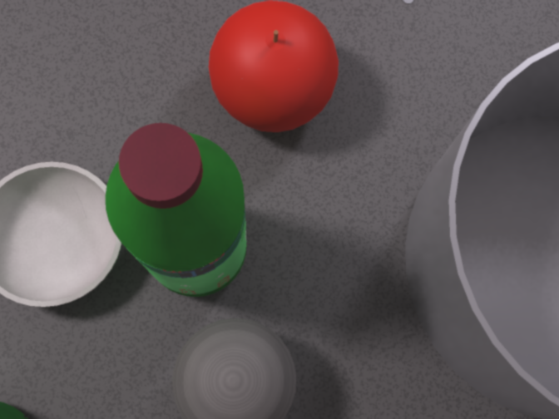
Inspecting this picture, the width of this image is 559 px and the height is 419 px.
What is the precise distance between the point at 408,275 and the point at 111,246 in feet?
0.585

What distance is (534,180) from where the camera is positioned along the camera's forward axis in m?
0.463

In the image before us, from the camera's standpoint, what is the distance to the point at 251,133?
467 millimetres

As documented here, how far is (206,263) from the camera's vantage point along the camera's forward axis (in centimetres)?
33.6

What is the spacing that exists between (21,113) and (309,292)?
21.2 centimetres

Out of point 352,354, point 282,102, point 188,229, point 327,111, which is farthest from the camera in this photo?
point 327,111

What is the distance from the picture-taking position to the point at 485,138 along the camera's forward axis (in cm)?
46.8

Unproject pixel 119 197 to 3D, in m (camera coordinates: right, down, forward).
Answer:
(-0.066, -0.005, 0.306)

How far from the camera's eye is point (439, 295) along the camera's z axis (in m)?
0.379

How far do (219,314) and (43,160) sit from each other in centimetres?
14.5

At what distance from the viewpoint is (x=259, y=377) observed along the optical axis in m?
0.371

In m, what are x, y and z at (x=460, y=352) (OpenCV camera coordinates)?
(0.097, 0.077, 0.393)

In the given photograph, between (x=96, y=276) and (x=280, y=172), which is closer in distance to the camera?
(x=96, y=276)

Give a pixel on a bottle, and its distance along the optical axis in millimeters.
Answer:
(179, 209), 291 millimeters

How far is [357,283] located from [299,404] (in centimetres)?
8.0

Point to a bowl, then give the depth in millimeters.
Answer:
(45, 234), 444 millimeters

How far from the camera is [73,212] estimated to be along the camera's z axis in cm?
44.7

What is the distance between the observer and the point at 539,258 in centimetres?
45.2
